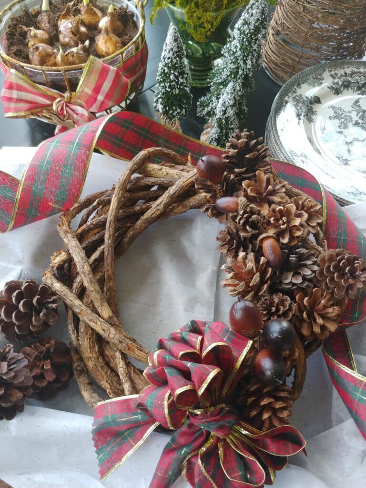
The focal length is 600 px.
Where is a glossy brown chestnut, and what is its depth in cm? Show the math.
Position in the image: (246, 319)
Opposite edges: (237, 301), (256, 337)
Size in pixels = √((256 − 237)² + (337 − 301)²) = 41 px
Physical size ≈ 3.7 cm
Depth = focal length × physical size / size in pixels = 600 × 3.7 / 41 = 54.1 cm
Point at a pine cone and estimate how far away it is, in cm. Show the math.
Position in the image: (48, 366)
Opposite edges: (45, 338), (52, 398)
Size in pixels = √((52 − 45)² + (398 − 338)²) = 60 px
Physical size ≈ 6.5 cm
Depth = focal length × physical size / size in pixels = 600 × 6.5 / 60 = 65.0 cm
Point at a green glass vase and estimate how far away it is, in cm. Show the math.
Position in the image: (200, 49)
Opposite edges: (182, 9), (207, 85)
Size in pixels = √((207 − 182)² + (85 − 9)²) = 80 px
Physical size ≈ 13.9 cm
Depth = focal length × physical size / size in pixels = 600 × 13.9 / 80 = 104.2 cm
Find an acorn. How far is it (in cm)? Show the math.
Position in the image: (272, 251)
Opposite edges: (267, 237), (278, 269)
Size in pixels = √((278 − 267)² + (269 − 237)²) = 34 px
Physical size ≈ 3.3 cm
Depth = focal length × physical size / size in pixels = 600 × 3.3 / 34 = 58.2 cm
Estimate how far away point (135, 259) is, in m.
0.746
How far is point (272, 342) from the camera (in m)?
0.547
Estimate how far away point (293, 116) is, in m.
0.941
